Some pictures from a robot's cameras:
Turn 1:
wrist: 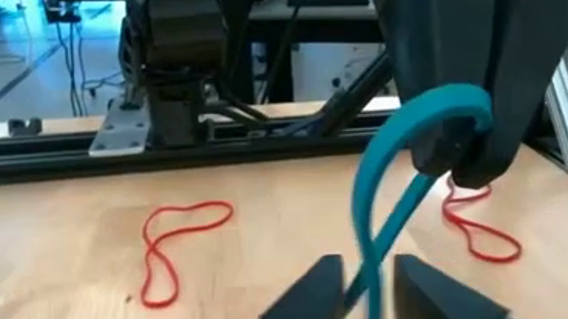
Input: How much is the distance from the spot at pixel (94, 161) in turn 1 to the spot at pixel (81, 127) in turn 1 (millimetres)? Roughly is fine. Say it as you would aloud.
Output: One hundred twenty-six millimetres.
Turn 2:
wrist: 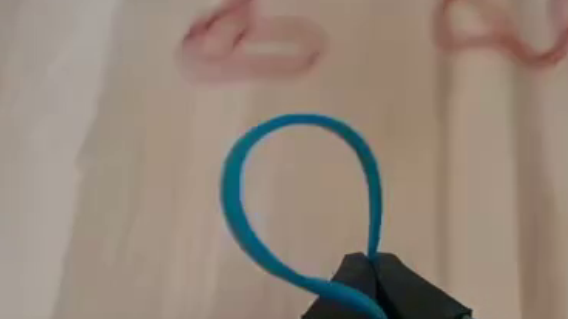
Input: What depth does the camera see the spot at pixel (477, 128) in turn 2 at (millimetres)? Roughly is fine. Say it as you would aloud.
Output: Two hundred eighty-nine millimetres.
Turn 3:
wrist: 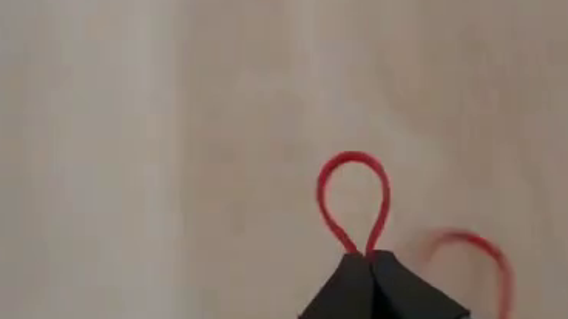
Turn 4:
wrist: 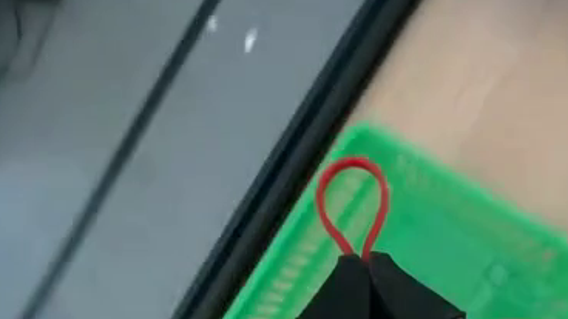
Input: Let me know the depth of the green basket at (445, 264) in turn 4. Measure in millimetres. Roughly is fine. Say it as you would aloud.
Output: Two hundred twenty-five millimetres.
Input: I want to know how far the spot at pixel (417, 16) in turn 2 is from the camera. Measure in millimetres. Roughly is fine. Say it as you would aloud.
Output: Three hundred eleven millimetres.
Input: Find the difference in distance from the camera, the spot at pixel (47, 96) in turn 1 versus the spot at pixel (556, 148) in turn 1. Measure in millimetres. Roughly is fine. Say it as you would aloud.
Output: Two thousand nine hundred thirty millimetres.
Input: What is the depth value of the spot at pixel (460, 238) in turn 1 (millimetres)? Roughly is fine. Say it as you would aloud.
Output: Three hundred sixty-one millimetres.
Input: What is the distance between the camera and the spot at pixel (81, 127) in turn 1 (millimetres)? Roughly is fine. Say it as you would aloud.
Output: Five hundred eighty-two millimetres.
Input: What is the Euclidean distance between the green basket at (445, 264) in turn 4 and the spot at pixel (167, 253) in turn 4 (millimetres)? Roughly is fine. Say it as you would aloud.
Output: One thousand two hundred eighty-six millimetres.
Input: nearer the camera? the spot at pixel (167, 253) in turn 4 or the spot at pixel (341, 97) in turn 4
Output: The spot at pixel (341, 97) in turn 4.
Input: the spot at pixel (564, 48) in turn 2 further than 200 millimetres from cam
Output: Yep.
